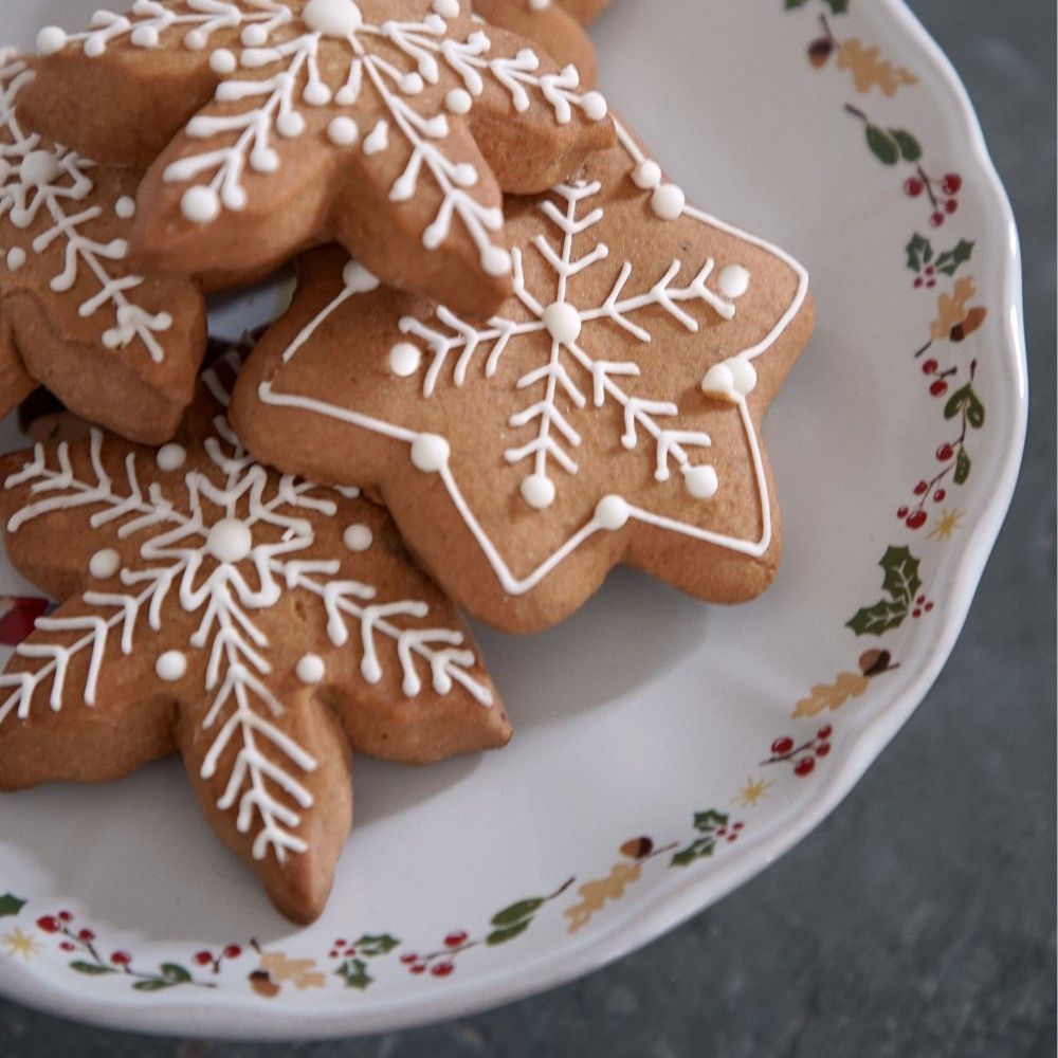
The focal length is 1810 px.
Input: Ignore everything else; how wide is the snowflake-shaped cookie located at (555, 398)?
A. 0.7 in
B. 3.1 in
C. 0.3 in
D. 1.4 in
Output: B
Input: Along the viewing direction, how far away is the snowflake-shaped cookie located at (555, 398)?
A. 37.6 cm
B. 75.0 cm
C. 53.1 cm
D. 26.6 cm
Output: D
